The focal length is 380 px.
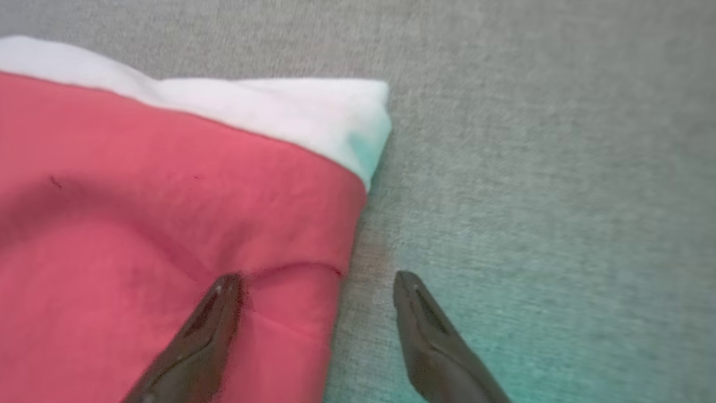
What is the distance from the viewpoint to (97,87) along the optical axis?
109 millimetres

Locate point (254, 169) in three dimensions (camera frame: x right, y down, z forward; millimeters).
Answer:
(-26, -8, 95)

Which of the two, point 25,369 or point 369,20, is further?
point 369,20

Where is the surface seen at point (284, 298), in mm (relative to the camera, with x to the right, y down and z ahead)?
(-19, 25, 95)

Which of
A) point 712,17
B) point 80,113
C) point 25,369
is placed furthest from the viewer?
point 712,17

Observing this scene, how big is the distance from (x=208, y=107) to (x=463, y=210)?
7.8 centimetres

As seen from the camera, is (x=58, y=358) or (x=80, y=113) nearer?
(x=58, y=358)

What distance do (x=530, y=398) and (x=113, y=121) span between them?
0.438 ft

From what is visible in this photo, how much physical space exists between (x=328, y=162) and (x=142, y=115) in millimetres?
53

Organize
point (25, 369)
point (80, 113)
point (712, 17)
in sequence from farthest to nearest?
point (712, 17)
point (80, 113)
point (25, 369)

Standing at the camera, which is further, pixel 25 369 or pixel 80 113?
pixel 80 113

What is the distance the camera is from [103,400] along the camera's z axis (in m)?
0.079

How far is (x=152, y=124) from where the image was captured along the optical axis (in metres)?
0.100

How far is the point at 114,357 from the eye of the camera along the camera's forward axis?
83 millimetres

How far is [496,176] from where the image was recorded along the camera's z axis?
0.389 feet

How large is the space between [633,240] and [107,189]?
13.9 cm

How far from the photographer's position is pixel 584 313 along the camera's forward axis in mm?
103

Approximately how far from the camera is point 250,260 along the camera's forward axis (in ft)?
0.309

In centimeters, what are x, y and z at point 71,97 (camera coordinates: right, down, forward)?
(-8.4, -3.1, 10.6)

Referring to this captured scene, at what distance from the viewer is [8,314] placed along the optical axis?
85 millimetres

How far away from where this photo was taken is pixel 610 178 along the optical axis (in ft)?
0.377

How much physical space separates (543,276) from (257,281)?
77mm

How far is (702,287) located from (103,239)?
0.156 meters
